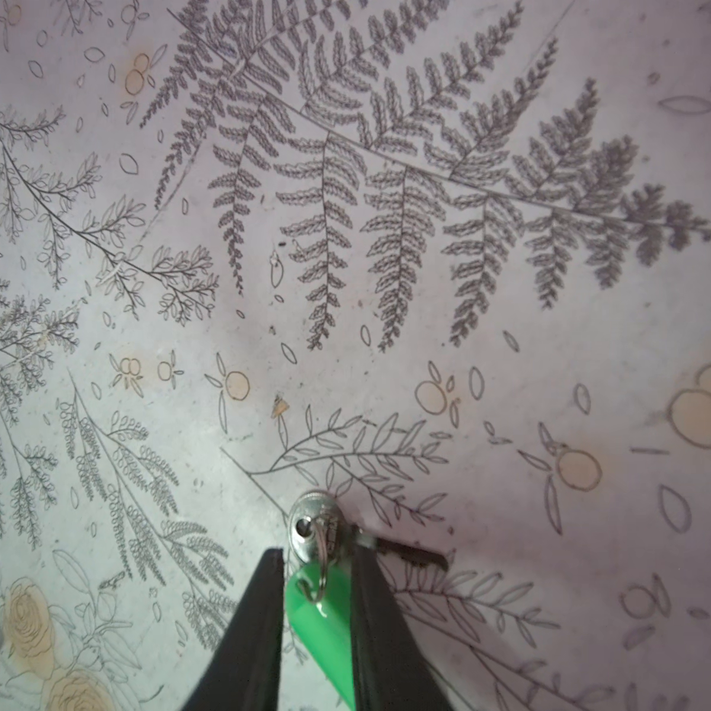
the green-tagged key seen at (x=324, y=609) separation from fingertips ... 1.5 cm
